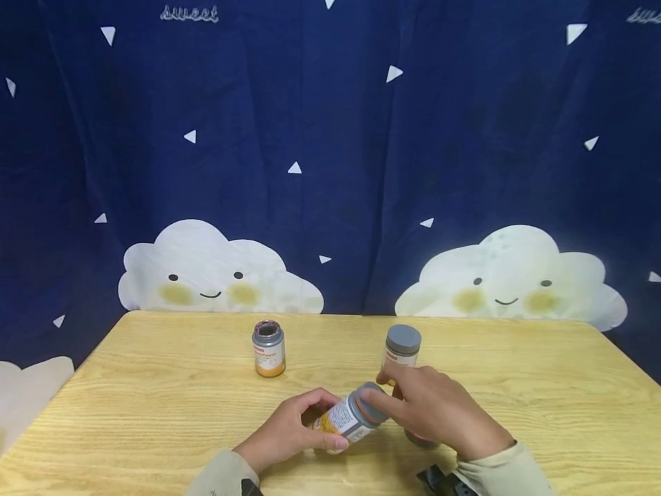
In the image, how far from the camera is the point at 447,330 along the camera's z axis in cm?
68.9

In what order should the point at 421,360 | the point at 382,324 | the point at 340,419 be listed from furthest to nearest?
the point at 382,324, the point at 421,360, the point at 340,419

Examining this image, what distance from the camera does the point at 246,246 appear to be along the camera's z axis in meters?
0.63

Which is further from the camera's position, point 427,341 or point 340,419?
point 427,341

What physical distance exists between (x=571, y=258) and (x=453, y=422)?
499 mm

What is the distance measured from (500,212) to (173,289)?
64.7cm

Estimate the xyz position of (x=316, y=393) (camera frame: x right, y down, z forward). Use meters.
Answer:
(-0.020, 0.223, 0.457)

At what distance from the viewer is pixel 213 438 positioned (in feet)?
1.50

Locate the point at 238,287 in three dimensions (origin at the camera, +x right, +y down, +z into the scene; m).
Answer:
(-0.192, 0.092, 0.674)

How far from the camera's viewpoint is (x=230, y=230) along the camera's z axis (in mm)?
610

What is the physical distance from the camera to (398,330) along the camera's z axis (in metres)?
0.53

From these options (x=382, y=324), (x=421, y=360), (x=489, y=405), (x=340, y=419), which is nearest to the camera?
(x=340, y=419)

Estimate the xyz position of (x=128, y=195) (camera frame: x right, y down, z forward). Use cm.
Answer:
(-35.9, -10.4, 56.0)

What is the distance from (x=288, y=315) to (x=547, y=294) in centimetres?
53.1

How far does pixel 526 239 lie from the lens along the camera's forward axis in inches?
24.84

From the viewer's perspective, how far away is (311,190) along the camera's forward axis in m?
0.57

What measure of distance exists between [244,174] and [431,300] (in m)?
0.46

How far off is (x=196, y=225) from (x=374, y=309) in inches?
15.85

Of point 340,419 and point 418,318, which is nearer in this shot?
point 340,419

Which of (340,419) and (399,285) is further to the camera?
(399,285)

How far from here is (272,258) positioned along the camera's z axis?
641 millimetres

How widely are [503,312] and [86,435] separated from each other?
77.3cm

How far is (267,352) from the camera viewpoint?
1.732 ft
